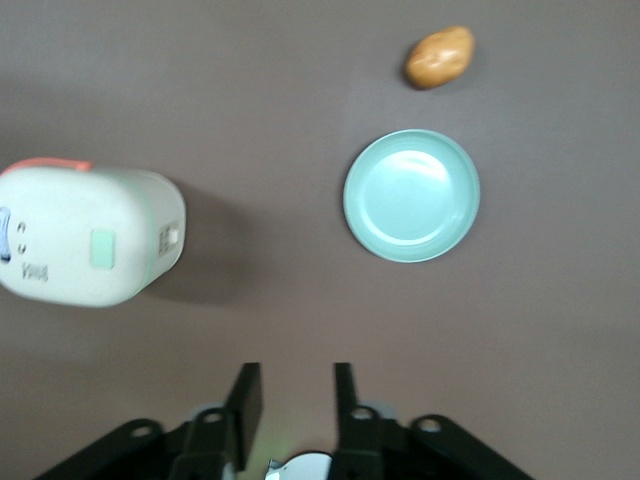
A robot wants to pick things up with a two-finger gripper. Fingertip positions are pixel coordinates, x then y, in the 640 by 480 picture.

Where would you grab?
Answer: [[428, 30], [447, 90]]

